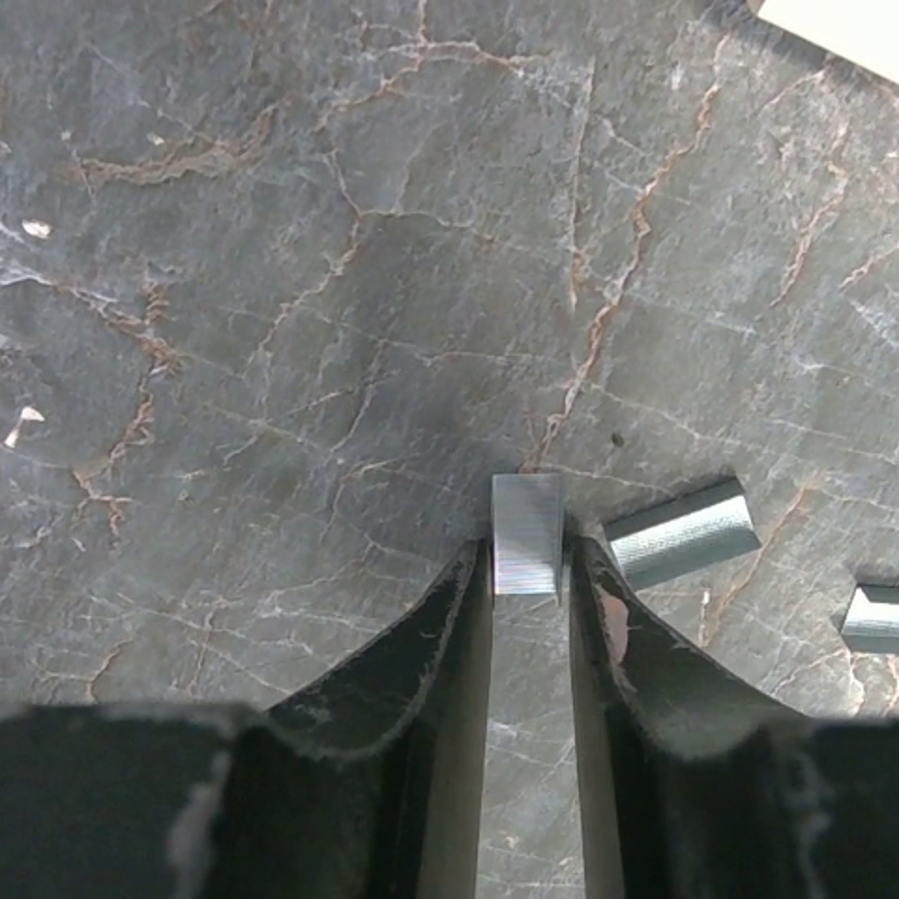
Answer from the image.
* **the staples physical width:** 0.5in
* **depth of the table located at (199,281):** 4.9in
